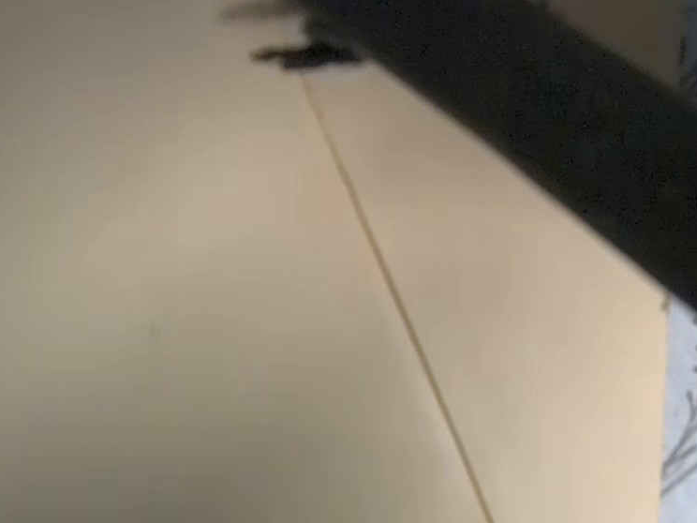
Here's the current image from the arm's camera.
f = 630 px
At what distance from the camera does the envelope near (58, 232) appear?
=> roughly 2.7 inches
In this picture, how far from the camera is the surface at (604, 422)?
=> roughly 3.4 inches
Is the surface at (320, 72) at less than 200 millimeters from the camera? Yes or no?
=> yes
